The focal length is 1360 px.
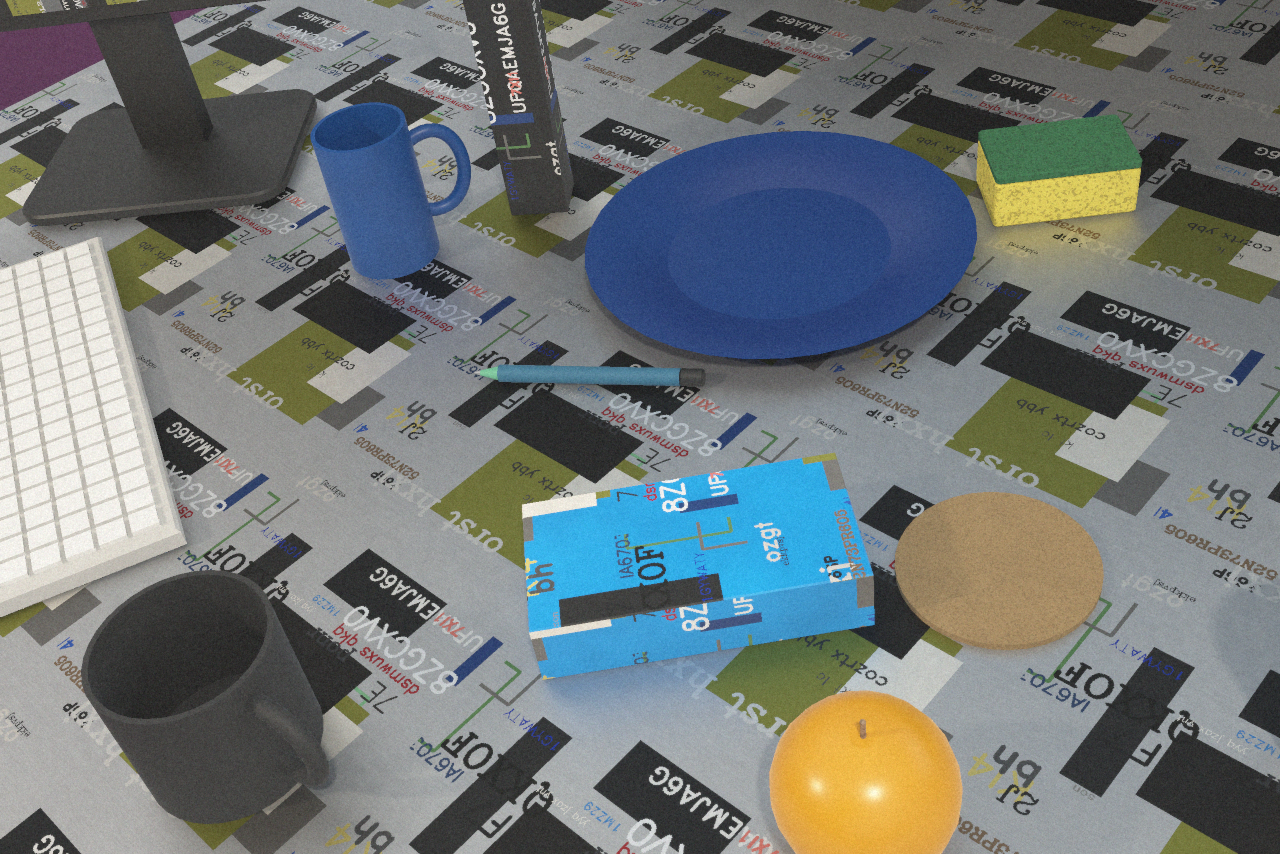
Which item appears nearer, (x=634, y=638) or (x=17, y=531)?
(x=634, y=638)

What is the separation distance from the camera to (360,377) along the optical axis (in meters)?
0.888

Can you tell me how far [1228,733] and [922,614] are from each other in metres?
0.149

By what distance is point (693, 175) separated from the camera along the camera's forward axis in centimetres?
99.3

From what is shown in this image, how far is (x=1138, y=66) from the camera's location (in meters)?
1.049

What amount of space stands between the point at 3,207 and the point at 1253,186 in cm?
95.9

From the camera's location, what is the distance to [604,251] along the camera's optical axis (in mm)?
932

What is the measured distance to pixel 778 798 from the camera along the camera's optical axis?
564 millimetres

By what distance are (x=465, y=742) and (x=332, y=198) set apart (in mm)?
433

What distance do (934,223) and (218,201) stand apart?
551 mm

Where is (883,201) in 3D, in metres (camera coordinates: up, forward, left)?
(0.158, 0.947, -0.170)

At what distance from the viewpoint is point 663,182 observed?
3.242 feet

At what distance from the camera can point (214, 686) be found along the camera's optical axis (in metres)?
0.706

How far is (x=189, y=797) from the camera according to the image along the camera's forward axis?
63.4 cm

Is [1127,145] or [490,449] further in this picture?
[1127,145]

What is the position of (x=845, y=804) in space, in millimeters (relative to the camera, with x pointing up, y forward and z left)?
(-150, 540, -82)

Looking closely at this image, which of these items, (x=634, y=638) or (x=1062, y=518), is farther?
(x=1062, y=518)
